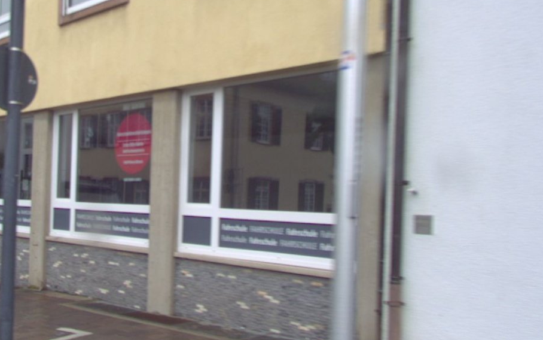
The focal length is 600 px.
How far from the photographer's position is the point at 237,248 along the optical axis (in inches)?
280

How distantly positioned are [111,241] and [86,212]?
80 centimetres

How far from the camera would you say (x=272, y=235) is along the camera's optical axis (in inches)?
269

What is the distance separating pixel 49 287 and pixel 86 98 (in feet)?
10.3

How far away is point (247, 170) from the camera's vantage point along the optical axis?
1518 cm

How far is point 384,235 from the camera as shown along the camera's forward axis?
5676 millimetres

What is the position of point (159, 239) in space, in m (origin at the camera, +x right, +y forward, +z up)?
(-1.46, 7.73, -0.89)

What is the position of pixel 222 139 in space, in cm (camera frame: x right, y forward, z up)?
(-61, 738, 36)

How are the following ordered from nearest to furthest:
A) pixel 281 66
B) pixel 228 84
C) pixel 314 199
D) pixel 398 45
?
1. pixel 398 45
2. pixel 281 66
3. pixel 228 84
4. pixel 314 199

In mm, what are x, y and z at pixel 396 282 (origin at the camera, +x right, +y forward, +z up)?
(1057, 5441, -951)

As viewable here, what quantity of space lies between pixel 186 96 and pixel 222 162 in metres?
1.06

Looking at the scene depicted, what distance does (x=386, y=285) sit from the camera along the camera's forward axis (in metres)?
5.90

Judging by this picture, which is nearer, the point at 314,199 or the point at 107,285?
the point at 107,285

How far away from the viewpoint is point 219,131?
24.2 feet

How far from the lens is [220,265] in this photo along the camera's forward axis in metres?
7.19

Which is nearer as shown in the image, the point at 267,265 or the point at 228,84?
the point at 267,265

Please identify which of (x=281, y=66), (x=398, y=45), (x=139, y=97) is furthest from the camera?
(x=139, y=97)

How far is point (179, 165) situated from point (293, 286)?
226 centimetres

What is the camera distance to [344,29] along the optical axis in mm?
3472

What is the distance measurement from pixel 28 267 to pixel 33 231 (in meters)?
0.66

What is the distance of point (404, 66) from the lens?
5647 mm

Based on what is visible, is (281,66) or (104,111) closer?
(281,66)

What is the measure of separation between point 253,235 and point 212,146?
47.9 inches
